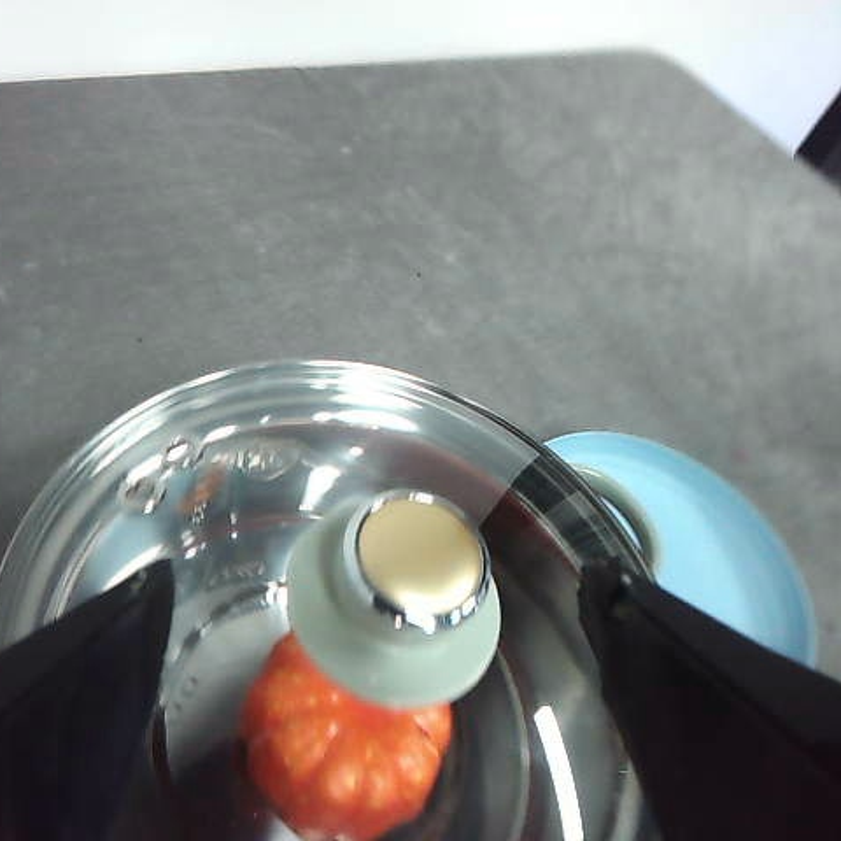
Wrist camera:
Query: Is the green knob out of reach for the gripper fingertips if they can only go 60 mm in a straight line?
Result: yes
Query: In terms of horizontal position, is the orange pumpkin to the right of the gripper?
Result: no
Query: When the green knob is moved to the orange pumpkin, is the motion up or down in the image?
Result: down
